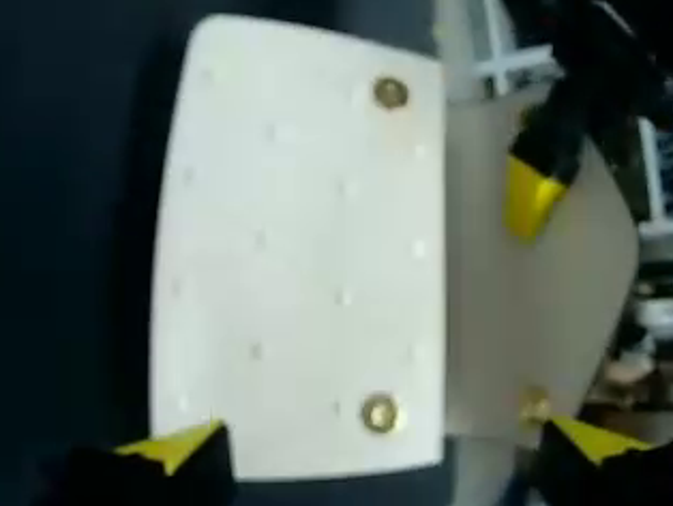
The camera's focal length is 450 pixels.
Give me the depth of the surface at (x=39, y=179). Answer in centimeters. -> In camera coordinates, the surface at (x=39, y=179) has a depth of 16.7 cm.
How far is the surface at (x=39, y=179) from the surface at (x=618, y=389)? Answer in centimeters. -> A straight line from the surface at (x=39, y=179) to the surface at (x=618, y=389) would be 492.4 cm long.
depth check: the surface at (x=618, y=389) beyond the surface at (x=301, y=352)? True or false? -> True
How far into the scene is the surface at (x=644, y=108), counting from the camera? Answer in centimeters. -> The scene depth at the surface at (x=644, y=108) is 18.4 cm.
Is the surface at (x=423, y=429) less than 30 cm out from the lens? True or false? -> True
For this image, determine the depth of the surface at (x=275, y=50). Answer in centimeters. -> Seen from the camera, the surface at (x=275, y=50) lies at a depth of 18.5 cm.
